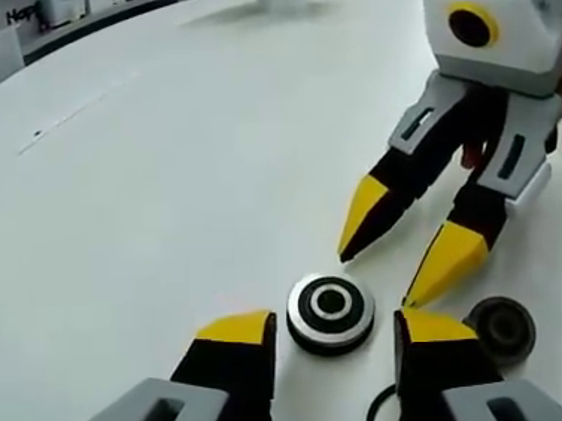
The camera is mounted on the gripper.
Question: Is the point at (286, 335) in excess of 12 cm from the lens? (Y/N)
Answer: Y

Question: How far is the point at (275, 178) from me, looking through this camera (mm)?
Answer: approximately 239 mm

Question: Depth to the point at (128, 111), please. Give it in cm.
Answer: approximately 34.1 cm

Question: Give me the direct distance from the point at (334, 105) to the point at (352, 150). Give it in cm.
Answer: approximately 8.1 cm

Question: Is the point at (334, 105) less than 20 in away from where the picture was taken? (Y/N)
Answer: Y

